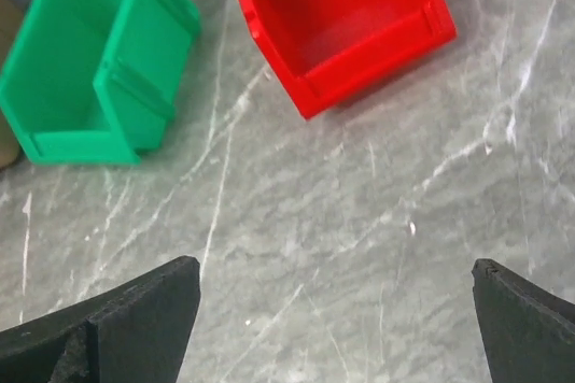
Q: Can you confirm the jaws are lined up with the red bin at pixel 347,15 to within 0.04 m? (yes/no)
A: no
Q: The green bin at pixel 74,32, left of the hand or right of it?
A: left
Q: Is the red bin at pixel 347,15 beyond where the jaws end up after a 0.6 m advance along their pointing direction? (yes/no)
A: no
Q: How far is the green bin at pixel 74,32 beyond where the jaws currently end, along the gripper axis, in m? Round it. Digits only.
A: 0.32
